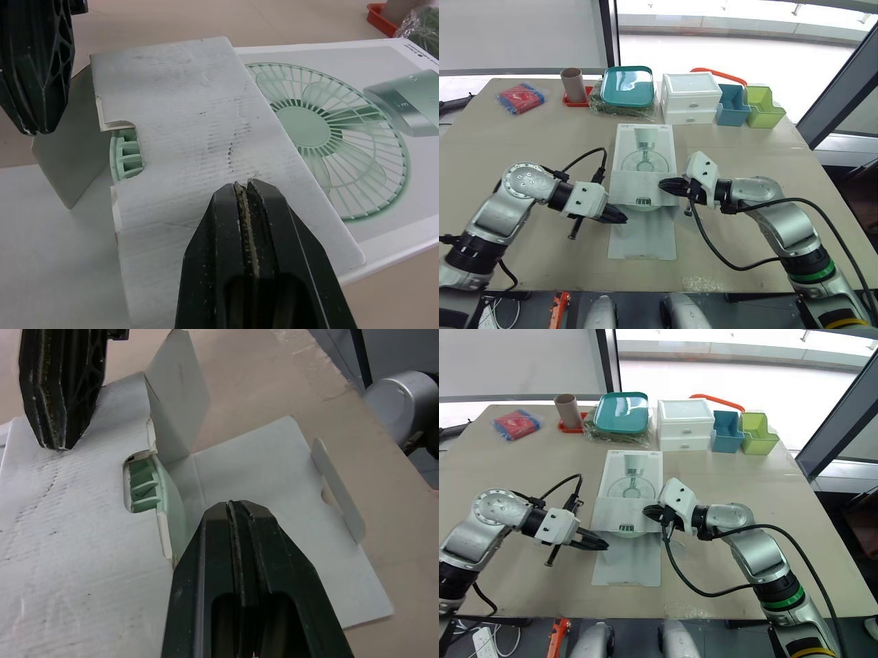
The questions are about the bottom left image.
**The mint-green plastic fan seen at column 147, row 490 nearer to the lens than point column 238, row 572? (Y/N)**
N.

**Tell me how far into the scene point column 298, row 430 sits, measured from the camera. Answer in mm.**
177 mm.

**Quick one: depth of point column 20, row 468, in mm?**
113 mm.

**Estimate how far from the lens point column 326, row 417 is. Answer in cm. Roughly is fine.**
18 cm.

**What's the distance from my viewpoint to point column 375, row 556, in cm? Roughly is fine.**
14 cm.

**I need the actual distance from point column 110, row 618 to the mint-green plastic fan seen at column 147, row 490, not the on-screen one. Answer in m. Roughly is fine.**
0.04 m.

